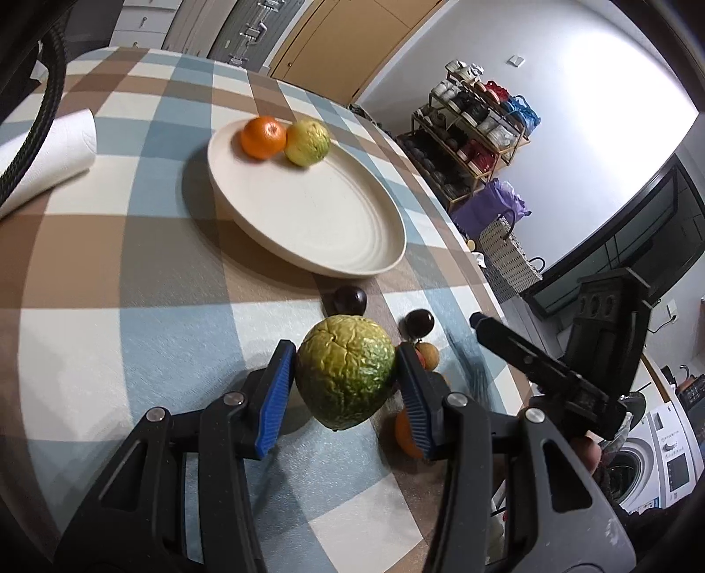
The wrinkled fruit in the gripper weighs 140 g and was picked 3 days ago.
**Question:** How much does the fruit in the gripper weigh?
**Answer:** 140 g

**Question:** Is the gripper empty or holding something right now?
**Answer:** The gripper is holding a fruit between its jaws.

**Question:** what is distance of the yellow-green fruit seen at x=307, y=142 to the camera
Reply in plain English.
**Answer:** About 28.2 centimetres.

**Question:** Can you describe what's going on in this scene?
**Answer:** A black gripper holds a wrinkled green-yellow fruit above a table with a checked cloth. A cream plate with two fruits on it sits further back, and a few more round items lie on the cloth. Behind the table are a rack of shoes against a pale wall and a white front-loading washing machine.

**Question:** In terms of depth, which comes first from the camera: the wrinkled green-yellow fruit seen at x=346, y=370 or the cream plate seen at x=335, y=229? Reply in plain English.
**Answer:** The wrinkled green-yellow fruit, I think.

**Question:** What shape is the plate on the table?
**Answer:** Round

